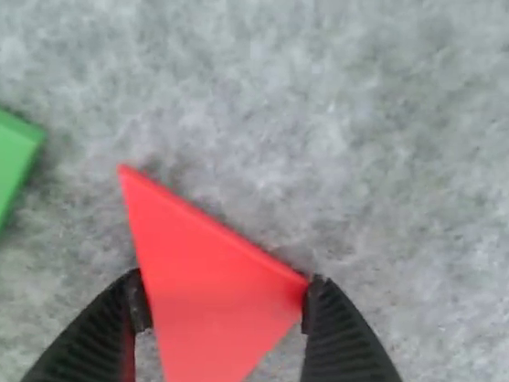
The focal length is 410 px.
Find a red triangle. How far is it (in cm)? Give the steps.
Location: (223, 299)
Edge pixels: (149, 300), (289, 268)
Apparent size = √((289 - 149)² + (300 - 268)²) = 144 px
Actual size ≈ 3.9 cm
Depth = focal length · actual size / apparent size = 410 · 3.9 / 144 = 11.1 cm
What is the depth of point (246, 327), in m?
0.118
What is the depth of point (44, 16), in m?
0.082
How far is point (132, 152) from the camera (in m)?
0.097
